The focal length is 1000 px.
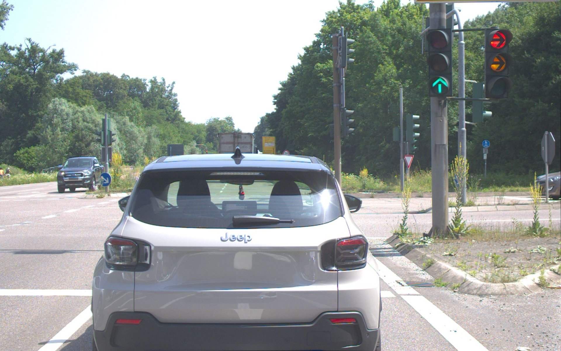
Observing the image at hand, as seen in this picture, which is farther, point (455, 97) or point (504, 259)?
point (455, 97)

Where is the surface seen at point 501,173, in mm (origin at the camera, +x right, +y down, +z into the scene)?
(12657, 109, 56760)

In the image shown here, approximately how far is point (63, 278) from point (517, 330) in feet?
19.9

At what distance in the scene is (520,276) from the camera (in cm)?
1187

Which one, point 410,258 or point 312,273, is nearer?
point 312,273

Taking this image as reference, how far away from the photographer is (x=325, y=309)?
5.56 meters

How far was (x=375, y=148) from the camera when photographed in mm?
70349

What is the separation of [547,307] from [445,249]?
4957mm

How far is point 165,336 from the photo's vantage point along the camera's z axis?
5.51 meters

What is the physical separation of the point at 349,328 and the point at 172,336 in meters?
0.98

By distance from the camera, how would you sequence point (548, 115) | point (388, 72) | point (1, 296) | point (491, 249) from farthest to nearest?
point (388, 72) → point (548, 115) → point (491, 249) → point (1, 296)

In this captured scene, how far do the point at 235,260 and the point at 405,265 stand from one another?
9196 mm

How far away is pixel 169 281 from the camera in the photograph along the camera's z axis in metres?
5.60

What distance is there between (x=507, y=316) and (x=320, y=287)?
4676 millimetres

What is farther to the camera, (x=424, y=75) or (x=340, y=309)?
(x=424, y=75)

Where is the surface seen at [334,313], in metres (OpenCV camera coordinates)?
(0.31, 0.78, 5.58)

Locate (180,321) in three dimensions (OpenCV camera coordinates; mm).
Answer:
(-544, 819, 5522)

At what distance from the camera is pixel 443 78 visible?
212 ft

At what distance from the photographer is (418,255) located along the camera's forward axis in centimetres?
1527

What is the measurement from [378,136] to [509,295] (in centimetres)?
5995

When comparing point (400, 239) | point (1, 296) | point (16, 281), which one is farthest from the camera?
point (400, 239)

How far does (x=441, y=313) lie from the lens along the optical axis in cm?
992

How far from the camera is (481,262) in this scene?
13420 millimetres
